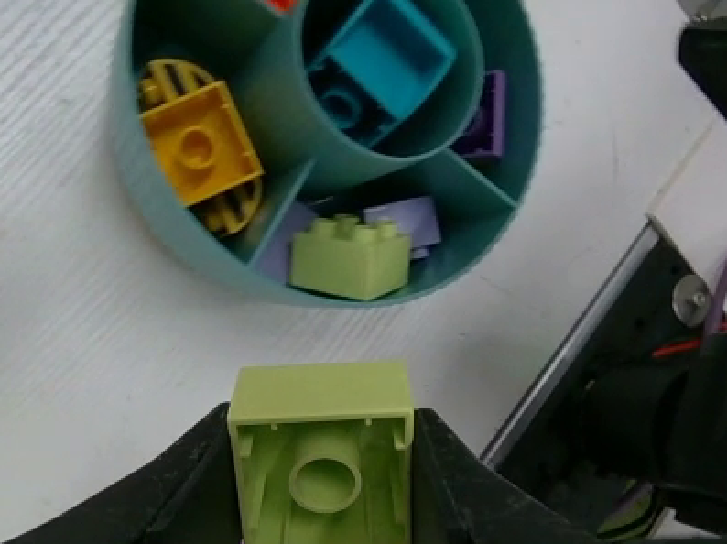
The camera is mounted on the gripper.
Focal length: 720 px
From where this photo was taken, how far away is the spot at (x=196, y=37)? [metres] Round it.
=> Approx. 0.27 m
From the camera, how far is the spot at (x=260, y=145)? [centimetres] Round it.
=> Approx. 25 cm
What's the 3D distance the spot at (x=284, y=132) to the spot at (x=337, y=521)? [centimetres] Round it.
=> Approx. 13 cm
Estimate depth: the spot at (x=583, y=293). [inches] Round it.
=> Approx. 16 in
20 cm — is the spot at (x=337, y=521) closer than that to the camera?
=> Yep
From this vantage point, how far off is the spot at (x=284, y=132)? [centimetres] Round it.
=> Approx. 23 cm
